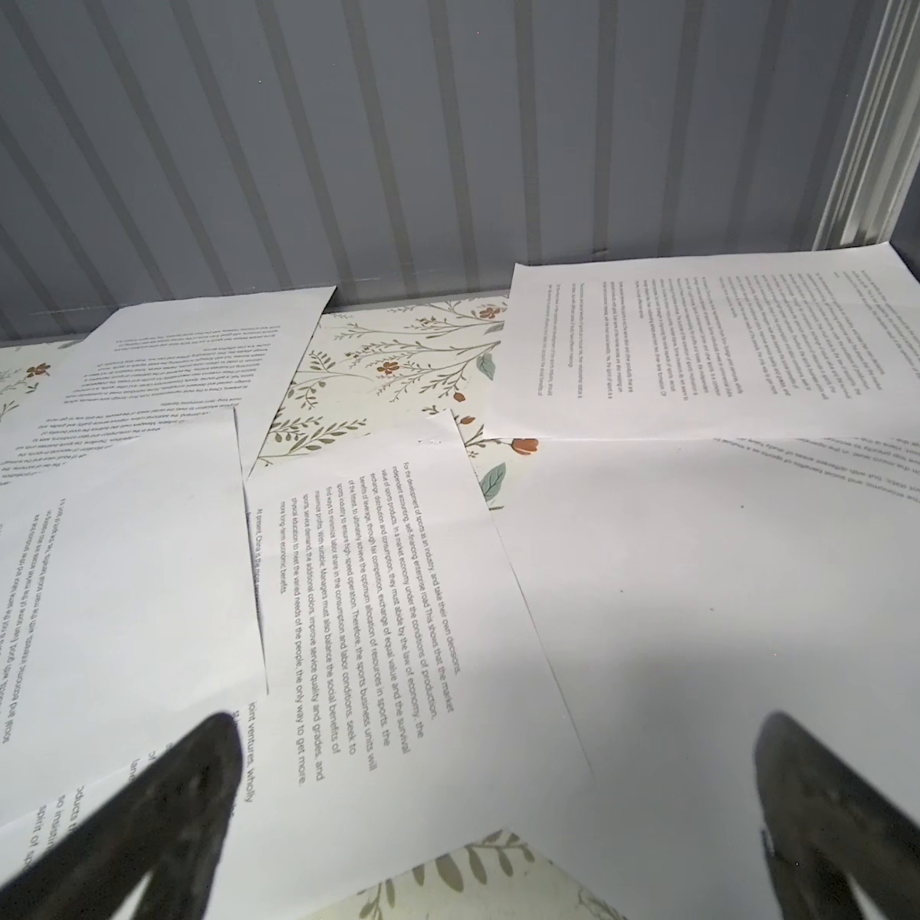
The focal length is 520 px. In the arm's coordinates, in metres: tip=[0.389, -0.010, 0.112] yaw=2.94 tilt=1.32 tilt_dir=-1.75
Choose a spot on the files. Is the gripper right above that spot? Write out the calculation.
Files: at (747, 596)
Where the gripper would land: (522, 883)
Offset right in the picture ≈ 0.099 m
Offset up in the picture ≈ 0.089 m
Picture right, in the arm's axes = (cos(yaw), sin(yaw)) = (cos(2.94), sin(2.94)) = (-0.980, 0.200)
Picture up, in the arm's axes = (-sin(yaw), cos(yaw)) = (-0.200, -0.980)
Move = offset right × picture right + offset up × picture up = 0.099 × (-0.980, 0.200) + 0.089 × (-0.200, -0.980) = (-0.115, -0.067) m
Goal = tip + move = (0.389, -0.010) + (-0.115, -0.067) = (0.274, -0.077) m
Length of the move = √((-0.115)² + (-0.067)²) = 0.133 m
Lined up (within 0.02 m)? 0.133 ≥ 0.02, so no
